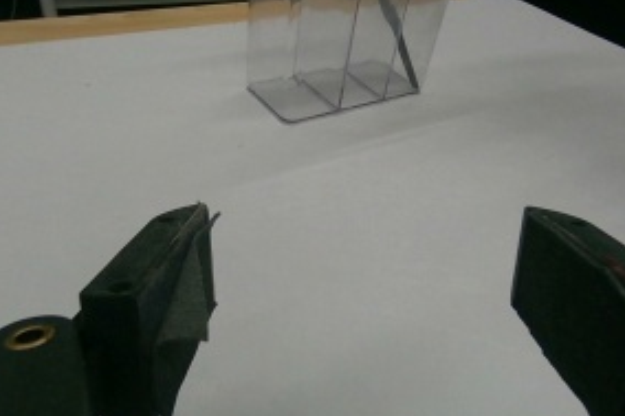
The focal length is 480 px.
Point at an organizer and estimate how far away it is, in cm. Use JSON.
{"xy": [346, 9], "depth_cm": 28.4}
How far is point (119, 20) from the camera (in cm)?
45.5
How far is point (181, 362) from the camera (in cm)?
7.9
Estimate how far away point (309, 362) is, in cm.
19.2
